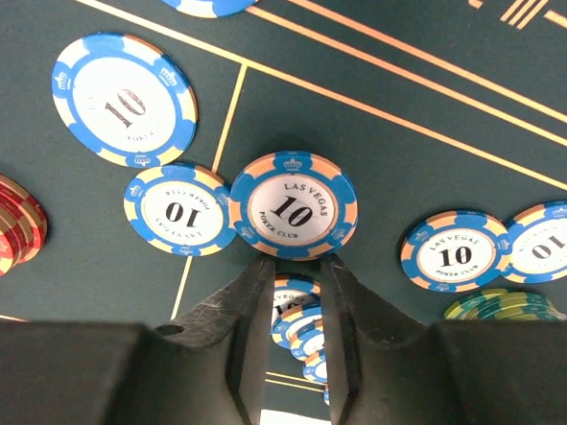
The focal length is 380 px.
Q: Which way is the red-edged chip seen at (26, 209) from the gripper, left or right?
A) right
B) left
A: B)
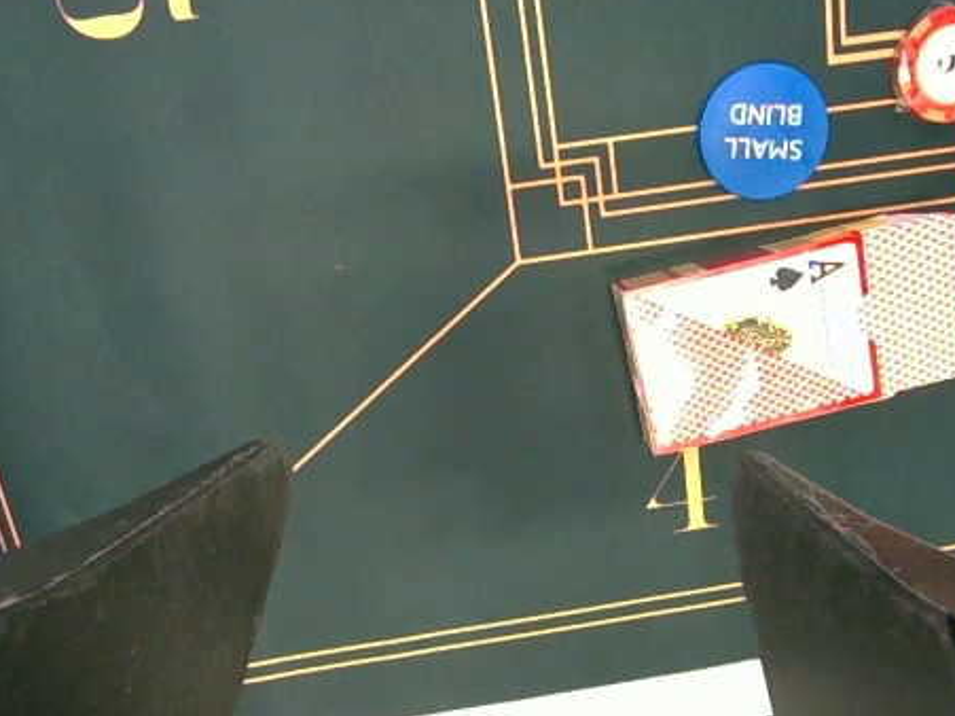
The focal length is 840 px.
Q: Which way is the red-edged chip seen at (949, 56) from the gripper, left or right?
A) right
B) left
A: A)
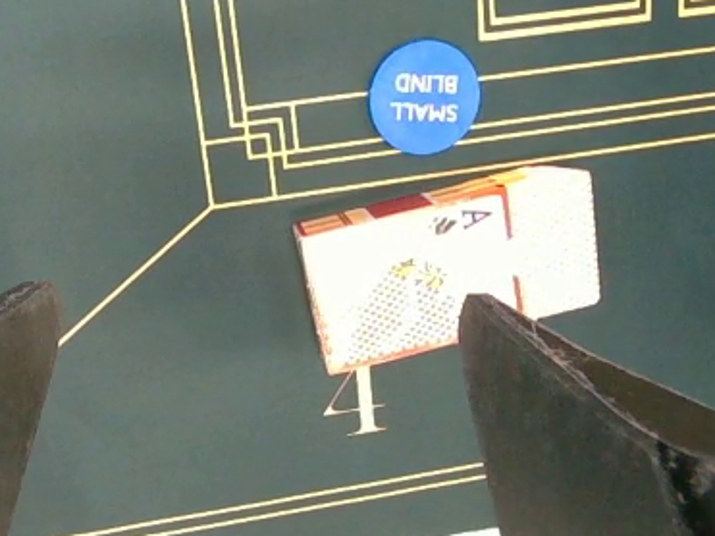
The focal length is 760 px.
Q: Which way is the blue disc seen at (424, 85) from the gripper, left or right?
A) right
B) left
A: A)
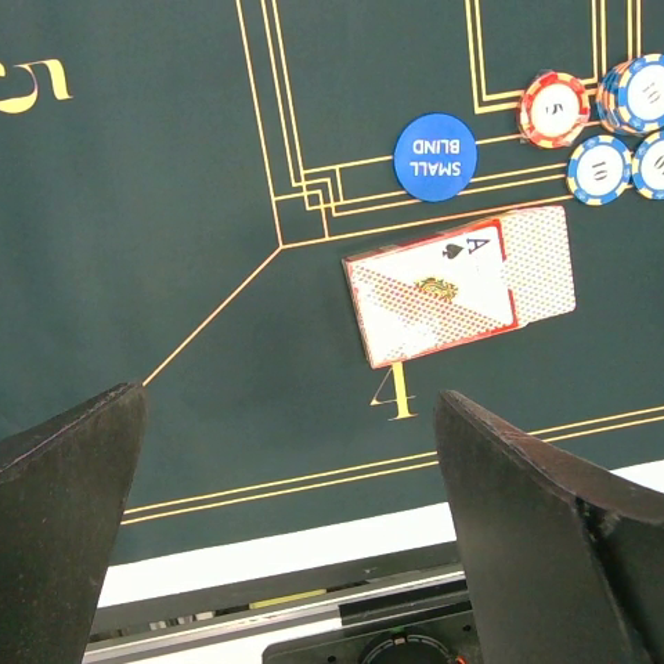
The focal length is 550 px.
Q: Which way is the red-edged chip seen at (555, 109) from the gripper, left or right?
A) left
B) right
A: B)
